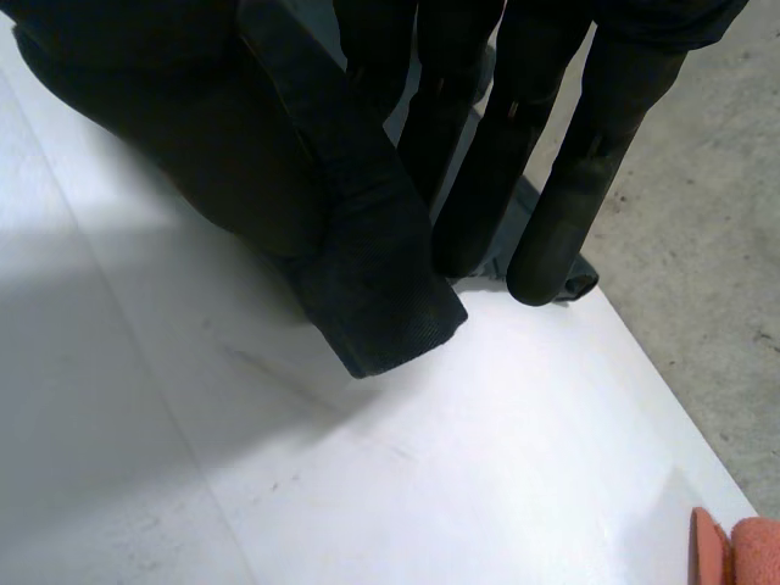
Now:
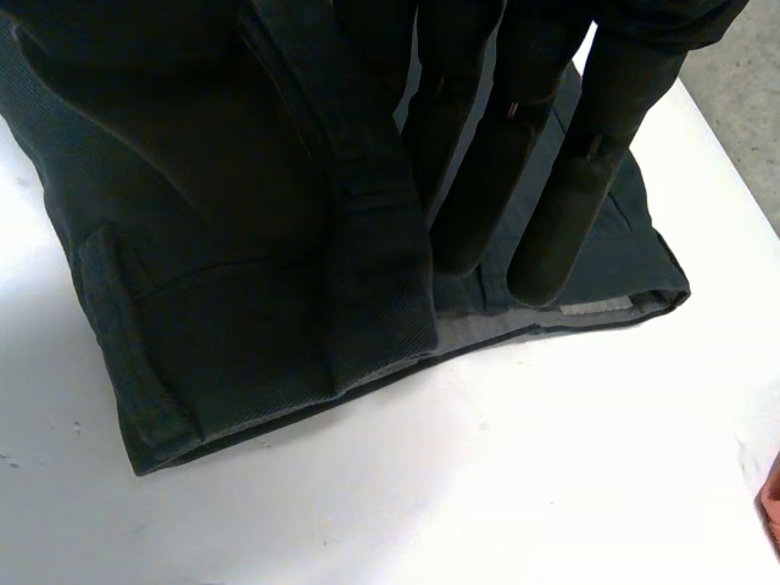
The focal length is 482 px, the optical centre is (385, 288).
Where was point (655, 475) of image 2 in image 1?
out of view
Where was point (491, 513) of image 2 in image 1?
out of view
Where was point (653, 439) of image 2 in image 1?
out of view
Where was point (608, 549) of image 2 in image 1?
out of view
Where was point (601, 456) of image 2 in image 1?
out of view
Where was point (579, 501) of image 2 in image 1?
out of view
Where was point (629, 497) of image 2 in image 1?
out of view
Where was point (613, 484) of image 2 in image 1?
out of view
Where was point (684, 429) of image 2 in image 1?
out of view
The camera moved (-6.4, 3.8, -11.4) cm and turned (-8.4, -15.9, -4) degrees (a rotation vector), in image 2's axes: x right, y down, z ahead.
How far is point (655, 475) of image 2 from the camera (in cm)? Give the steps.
Same point in image 1: out of view, so can't triangulate
Estimated depth ≈ 25.3 cm
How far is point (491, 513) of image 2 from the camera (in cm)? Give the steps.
Same point in image 1: out of view, so can't triangulate
Estimated depth ≈ 18.9 cm
